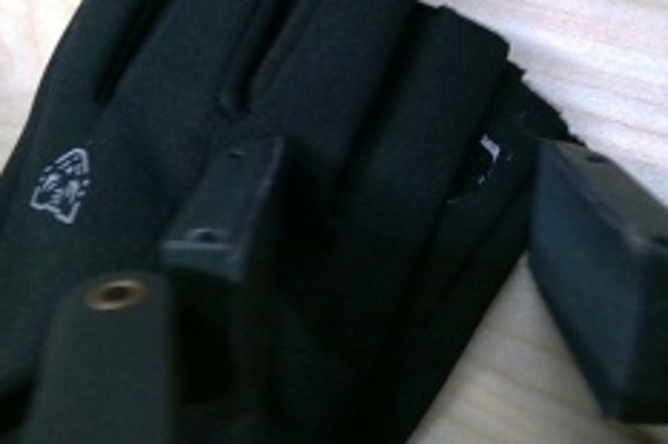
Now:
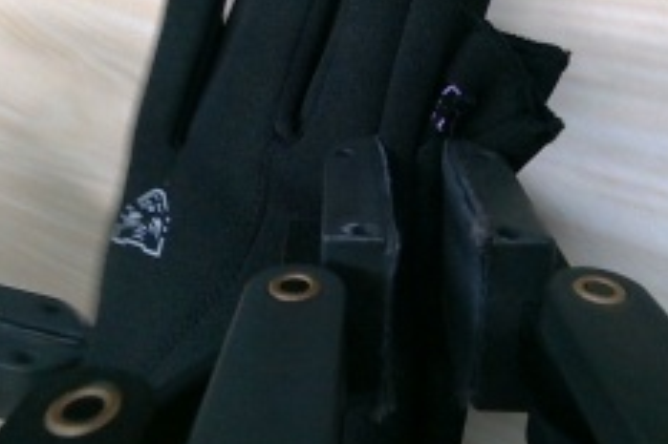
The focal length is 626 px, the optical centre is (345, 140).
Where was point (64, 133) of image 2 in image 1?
out of view
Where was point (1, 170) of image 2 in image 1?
out of view
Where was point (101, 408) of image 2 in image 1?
on the gripper
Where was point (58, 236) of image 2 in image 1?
out of view
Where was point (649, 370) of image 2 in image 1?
on the gripper
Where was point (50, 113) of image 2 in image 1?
out of view
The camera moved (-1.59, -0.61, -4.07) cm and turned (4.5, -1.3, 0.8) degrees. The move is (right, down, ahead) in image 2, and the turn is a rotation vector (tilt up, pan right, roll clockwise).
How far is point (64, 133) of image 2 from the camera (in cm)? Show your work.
In image 1: out of view, so can't triangulate
Depth by eye ≈ 23.1 cm
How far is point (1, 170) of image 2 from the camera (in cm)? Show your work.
In image 1: out of view, so can't triangulate
Depth by eye ≈ 23.4 cm
